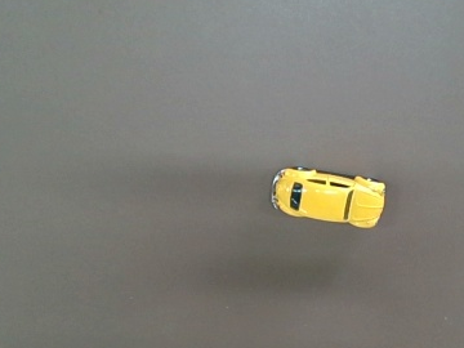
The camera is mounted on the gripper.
How wide must the gripper open to fit around the yellow beetle car, in inches? No need to be exact.
Answer: 2 in
How far does the yellow beetle car extend at its longest, in inches? No need to be exact.
Answer: 4 in
